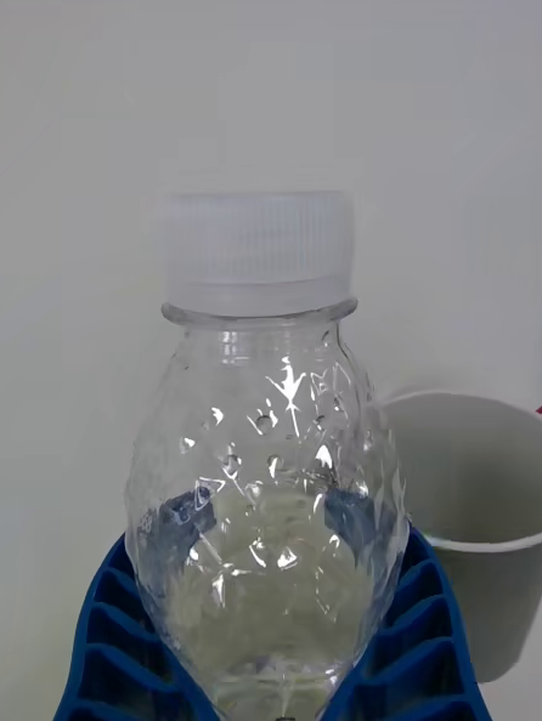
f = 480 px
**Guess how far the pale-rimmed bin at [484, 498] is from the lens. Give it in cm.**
About 51.0 cm.

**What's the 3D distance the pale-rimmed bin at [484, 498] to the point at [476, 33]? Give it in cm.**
approx 45.6 cm

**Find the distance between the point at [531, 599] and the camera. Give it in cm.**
Estimated at 41.1 cm.

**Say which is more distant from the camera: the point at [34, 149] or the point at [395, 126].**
I think the point at [395, 126].

